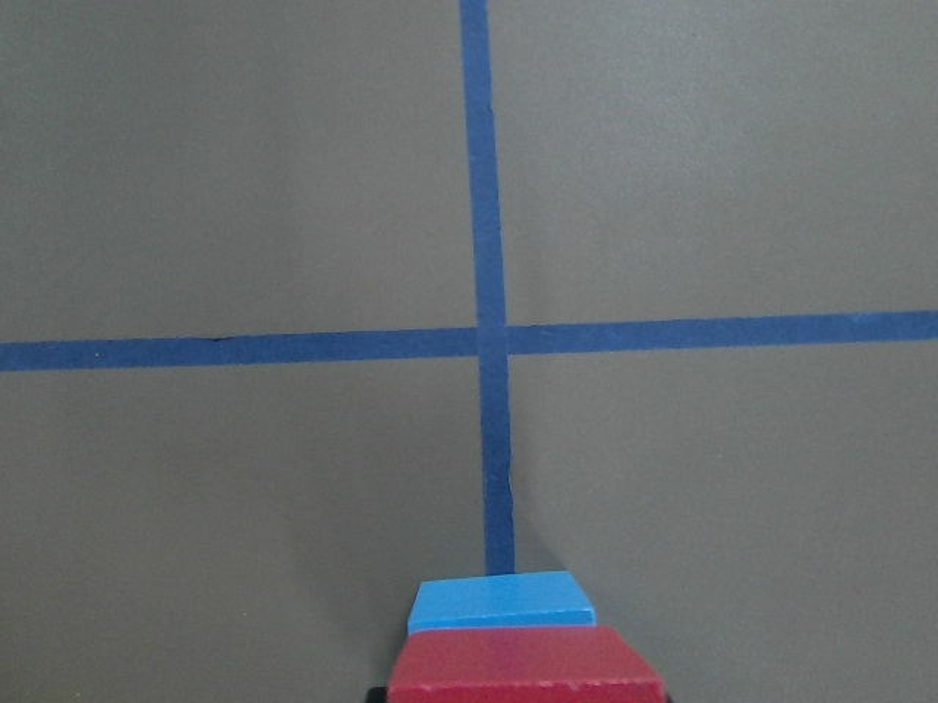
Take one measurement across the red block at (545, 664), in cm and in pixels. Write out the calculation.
Actual span: about 5.2 cm
Endpoints: (396, 664), (648, 664)
Apparent span = 648 - 396 = 252 px
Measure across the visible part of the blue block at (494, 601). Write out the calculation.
Actual span: about 5.0 cm
Endpoints: (414, 605), (587, 597)
Apparent span = sqrt((587 - 414)^2 + (605 - 597)^2) = 173 px
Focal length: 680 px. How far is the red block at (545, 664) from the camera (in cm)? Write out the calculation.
Depth = focal length * actual span / apparent span = 680 * 5.2 / 252 = 14.0 cm
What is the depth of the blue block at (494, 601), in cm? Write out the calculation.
Depth = focal length * actual span / apparent span = 680 * 5.0 / 173 = 19.7 cm
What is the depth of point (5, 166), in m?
0.242
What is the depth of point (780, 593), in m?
0.224
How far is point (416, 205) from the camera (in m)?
0.238
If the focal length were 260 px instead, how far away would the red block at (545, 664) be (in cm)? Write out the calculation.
Depth = focal length * actual span / apparent span = 260 * 5.2 / 252 = 5.4 cm
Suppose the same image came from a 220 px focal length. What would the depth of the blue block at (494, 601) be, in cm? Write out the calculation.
Depth = focal length * actual span / apparent span = 220 * 5.0 / 173 = 6.4 cm
